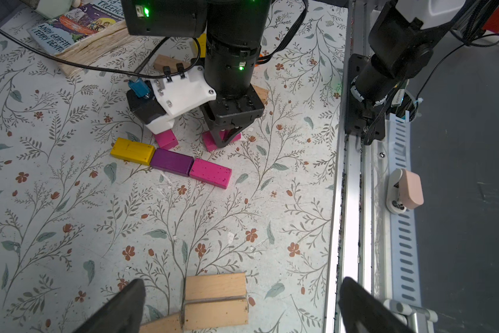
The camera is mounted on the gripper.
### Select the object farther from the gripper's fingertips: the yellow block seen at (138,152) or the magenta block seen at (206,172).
The yellow block.

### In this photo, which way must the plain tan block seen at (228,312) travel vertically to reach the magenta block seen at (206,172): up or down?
Up.

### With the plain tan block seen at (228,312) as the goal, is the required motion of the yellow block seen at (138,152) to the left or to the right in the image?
Right.

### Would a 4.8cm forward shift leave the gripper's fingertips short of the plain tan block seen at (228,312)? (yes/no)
Yes.

